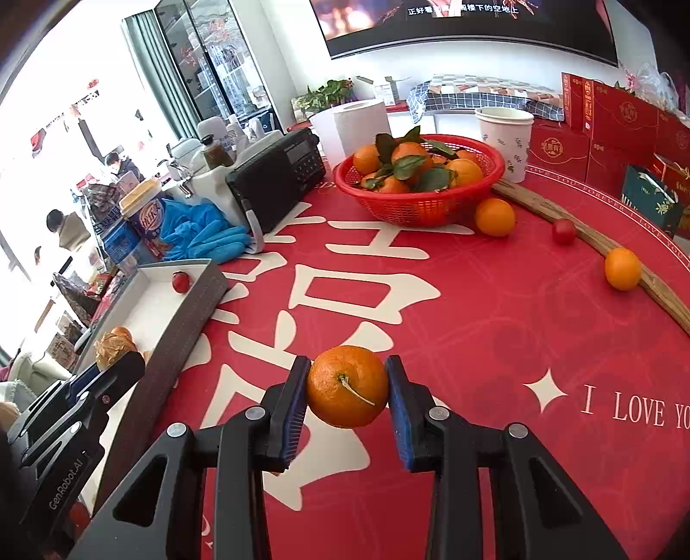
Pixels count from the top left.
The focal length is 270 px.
distance from the point at (x=497, y=393) to the point at (x=522, y=249)? In mm, please. -> 125
is the point at (x=321, y=123) nearer to camera compared to the point at (x=378, y=322)
True or false? -> False.
What distance is the point at (x=268, y=243) from the camera at? In mm, please. -> 291
Report the depth value at the point at (x=522, y=249). In mm, please. -> 183
What's the as-the-crow-flies distance from the point at (x=304, y=497) to the point at (x=378, y=322)? In mm, please. -> 121
